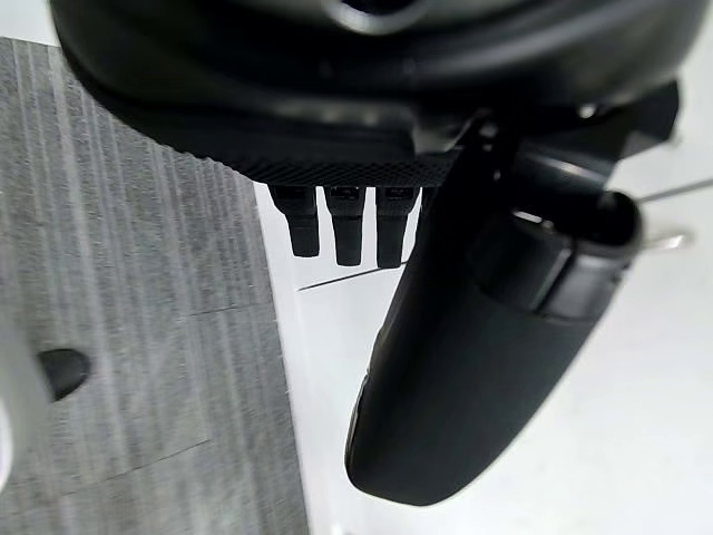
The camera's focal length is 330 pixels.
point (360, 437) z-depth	6.8 centimetres.
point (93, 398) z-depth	46.8 centimetres.
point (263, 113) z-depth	4.8 centimetres.
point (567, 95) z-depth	4.4 centimetres.
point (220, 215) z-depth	60.5 centimetres.
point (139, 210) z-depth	52.9 centimetres.
